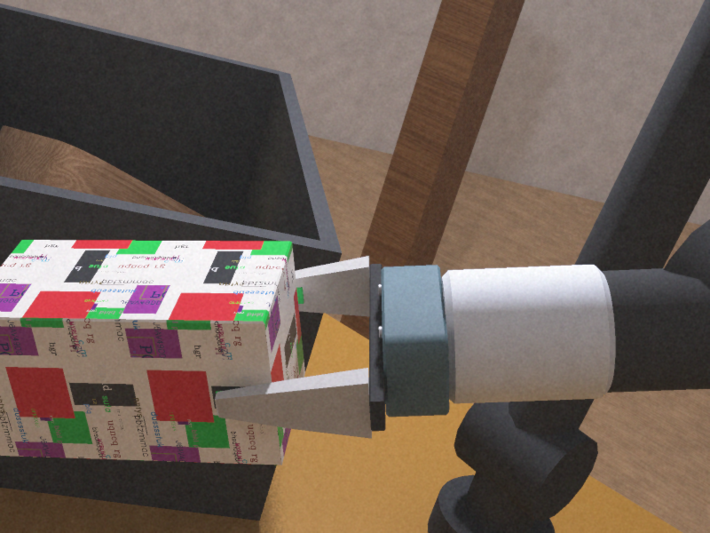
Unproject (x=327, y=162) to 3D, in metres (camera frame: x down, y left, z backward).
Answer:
(-0.397, 0.103, -3.837)

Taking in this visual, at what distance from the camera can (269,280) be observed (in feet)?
1.401

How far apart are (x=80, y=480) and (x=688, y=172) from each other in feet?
1.483

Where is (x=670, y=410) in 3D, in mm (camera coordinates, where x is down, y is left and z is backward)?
(399, -873, -2785)

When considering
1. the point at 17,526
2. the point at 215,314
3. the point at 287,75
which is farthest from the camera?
the point at 287,75

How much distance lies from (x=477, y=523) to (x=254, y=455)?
346mm

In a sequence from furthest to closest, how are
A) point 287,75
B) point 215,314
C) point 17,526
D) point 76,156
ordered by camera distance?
point 287,75 > point 76,156 > point 17,526 > point 215,314

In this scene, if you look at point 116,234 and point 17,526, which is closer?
point 116,234

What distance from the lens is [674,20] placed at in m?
4.056

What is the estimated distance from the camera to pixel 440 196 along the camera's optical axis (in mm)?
2456

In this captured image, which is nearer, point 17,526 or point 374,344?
point 374,344

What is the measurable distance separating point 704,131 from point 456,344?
0.978ft

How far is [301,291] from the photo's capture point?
48.5cm

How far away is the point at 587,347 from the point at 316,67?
362.7 cm

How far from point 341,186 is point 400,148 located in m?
1.237

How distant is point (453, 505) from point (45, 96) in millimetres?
539

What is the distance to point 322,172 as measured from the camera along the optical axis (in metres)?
3.714

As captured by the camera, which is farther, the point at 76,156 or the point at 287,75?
the point at 287,75

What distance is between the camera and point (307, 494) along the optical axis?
30.30 inches

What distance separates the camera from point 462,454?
738mm

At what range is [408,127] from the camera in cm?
239.3

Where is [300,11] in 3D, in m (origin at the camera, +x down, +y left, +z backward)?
(-0.972, 0.208, -3.837)

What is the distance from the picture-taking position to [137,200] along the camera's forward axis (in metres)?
0.772
